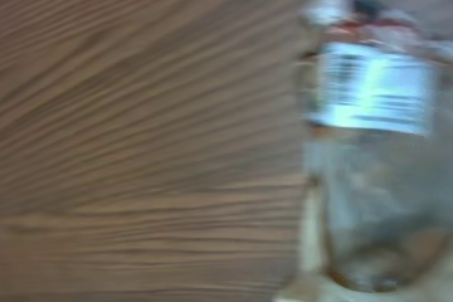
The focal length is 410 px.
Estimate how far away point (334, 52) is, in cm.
19.5
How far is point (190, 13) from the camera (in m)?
0.25
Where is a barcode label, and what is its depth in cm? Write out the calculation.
Location: (379, 83)
Endpoints: (323, 83), (432, 94)
Size in the image = √((432 - 323)² + (94 - 83)²) = 110 px
Real size ≈ 5.0 cm
Depth = focal length × real size / size in the image = 410 × 5.0 / 110 = 18.6 cm
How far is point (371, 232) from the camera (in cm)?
22.6
